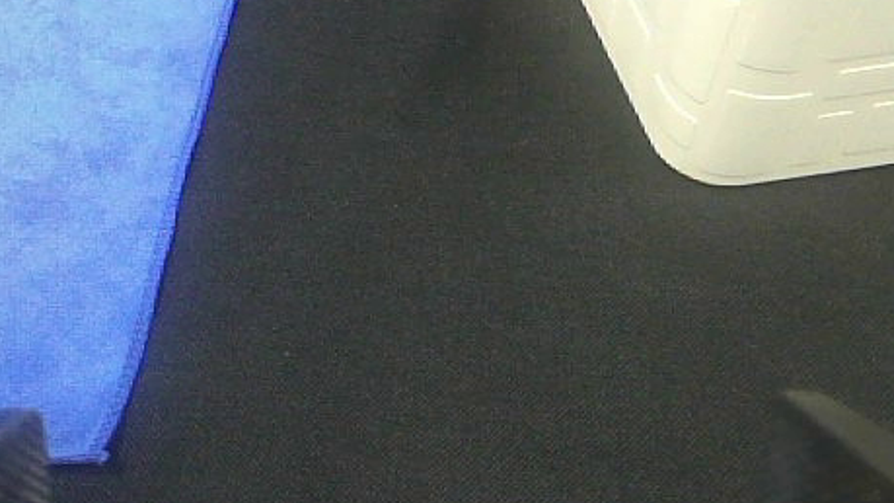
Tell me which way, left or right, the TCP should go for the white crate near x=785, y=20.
right
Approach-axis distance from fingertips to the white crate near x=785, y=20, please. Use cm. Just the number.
25
